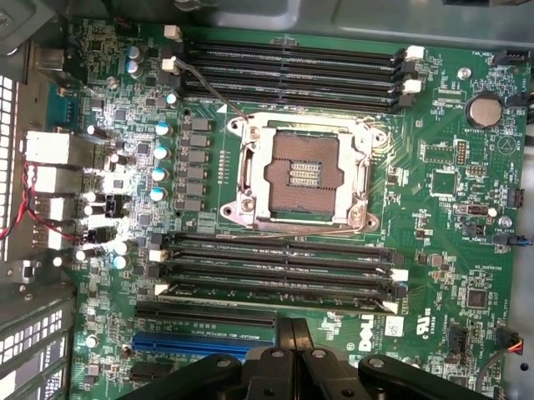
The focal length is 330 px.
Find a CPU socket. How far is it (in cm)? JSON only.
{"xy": [303, 177], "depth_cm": 21.3}
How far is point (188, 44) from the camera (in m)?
0.204
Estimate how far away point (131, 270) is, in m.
0.216
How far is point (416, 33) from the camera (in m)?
0.205
